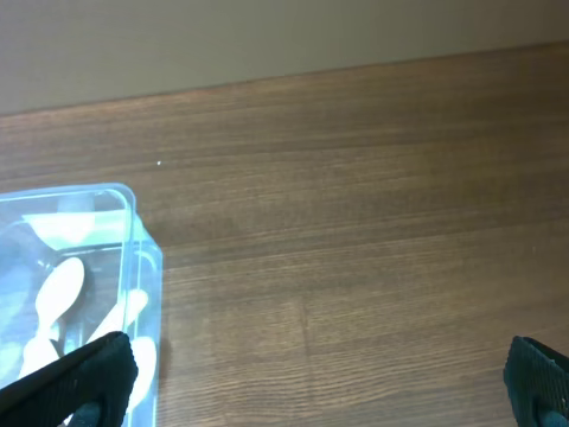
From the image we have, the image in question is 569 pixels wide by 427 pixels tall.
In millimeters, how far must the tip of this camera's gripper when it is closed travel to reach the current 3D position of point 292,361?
264

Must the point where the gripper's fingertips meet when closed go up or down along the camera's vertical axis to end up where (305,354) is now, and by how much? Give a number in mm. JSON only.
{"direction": "down", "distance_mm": 91}

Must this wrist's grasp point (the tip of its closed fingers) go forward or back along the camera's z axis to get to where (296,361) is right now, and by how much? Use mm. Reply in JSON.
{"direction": "forward", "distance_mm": 245}

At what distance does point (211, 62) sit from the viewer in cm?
46.1

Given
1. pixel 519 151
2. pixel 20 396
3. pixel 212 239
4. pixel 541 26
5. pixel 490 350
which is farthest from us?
pixel 541 26

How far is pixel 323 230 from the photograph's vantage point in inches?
15.60

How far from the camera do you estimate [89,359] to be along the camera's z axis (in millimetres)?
81

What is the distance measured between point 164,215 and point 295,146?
16.3cm

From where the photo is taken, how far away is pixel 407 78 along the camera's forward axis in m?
0.488

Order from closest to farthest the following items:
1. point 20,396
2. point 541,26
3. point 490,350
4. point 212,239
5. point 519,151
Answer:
1. point 20,396
2. point 490,350
3. point 212,239
4. point 519,151
5. point 541,26

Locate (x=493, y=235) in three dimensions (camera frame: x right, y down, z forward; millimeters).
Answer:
(219, 23, 383)

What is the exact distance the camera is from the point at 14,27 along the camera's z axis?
1.298ft

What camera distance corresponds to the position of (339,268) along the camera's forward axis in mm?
377

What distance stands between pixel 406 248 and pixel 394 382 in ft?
0.419

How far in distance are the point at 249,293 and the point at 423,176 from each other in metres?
0.229

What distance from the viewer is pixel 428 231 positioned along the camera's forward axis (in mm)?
389

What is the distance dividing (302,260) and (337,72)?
262 mm

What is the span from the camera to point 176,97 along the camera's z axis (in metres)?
0.489

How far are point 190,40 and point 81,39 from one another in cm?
10.8

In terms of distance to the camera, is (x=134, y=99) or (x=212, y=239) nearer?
(x=212, y=239)

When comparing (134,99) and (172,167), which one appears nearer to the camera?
(172,167)

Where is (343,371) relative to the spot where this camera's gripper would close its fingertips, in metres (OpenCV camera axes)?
(0.043, 0.104, 0.239)

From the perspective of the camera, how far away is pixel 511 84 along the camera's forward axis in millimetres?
477

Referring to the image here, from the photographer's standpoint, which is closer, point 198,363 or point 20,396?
point 20,396

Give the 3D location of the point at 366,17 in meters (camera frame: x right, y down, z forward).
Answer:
(0.095, -0.226, 0.433)

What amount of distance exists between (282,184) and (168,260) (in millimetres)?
141

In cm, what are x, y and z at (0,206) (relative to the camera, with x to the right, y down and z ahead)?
(-22.2, -0.5, 32.0)
